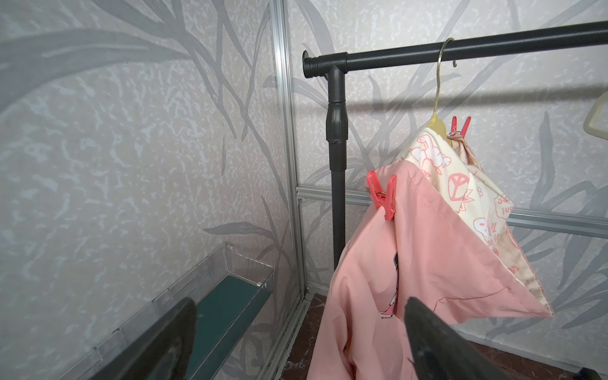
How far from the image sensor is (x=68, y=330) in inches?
9.40

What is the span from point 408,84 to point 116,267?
62.3cm

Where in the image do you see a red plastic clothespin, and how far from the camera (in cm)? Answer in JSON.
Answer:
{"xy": [383, 193], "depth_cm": 24.2}

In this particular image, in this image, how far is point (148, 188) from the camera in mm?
306

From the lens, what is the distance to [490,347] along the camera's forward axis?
1.997 ft

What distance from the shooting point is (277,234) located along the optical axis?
65.9 centimetres

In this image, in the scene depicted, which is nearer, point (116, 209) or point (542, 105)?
point (116, 209)

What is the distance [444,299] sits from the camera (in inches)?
11.11

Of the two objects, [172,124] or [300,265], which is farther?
[300,265]

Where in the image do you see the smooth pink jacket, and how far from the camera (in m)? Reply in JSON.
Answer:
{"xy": [428, 263], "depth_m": 0.267}

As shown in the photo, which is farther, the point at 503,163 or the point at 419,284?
the point at 503,163

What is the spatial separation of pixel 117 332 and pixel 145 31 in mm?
378

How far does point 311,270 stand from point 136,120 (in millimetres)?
699

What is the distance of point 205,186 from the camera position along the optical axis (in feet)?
1.30

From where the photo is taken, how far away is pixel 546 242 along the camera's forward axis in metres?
0.50

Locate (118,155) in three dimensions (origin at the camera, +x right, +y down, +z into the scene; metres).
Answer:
(-0.233, -0.040, 0.270)

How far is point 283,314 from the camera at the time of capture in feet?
2.44

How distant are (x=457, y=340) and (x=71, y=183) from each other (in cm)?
34.8

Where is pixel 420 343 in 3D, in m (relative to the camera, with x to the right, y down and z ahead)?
(0.046, 0.056, 0.083)
